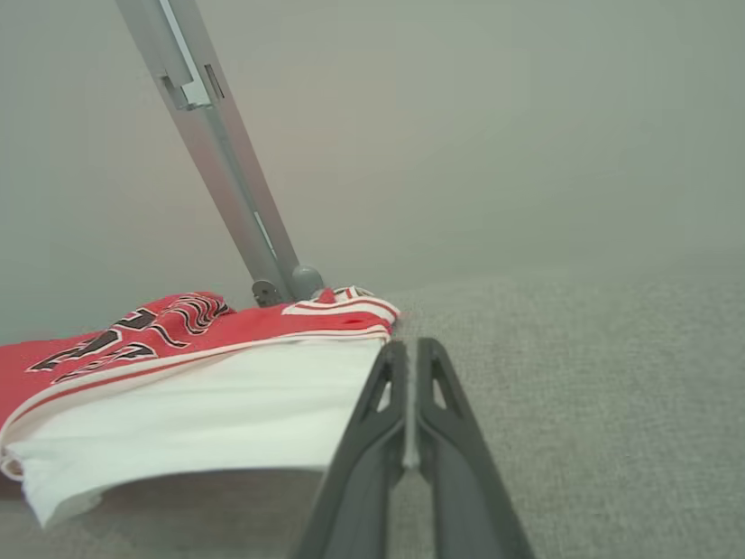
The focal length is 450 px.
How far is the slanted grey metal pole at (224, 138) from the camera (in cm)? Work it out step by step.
Physical size: about 7.8 cm
Opposite edges: (189, 154), (245, 129)
Size in the image = sqrt((245 - 189)^2 + (154 - 129)^2) = 61 px
Depth = focal length * physical size / size in the image = 450 * 7.8 / 61 = 57.5 cm
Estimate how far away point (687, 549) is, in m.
0.136
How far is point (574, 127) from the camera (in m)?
0.506
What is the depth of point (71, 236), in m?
0.621
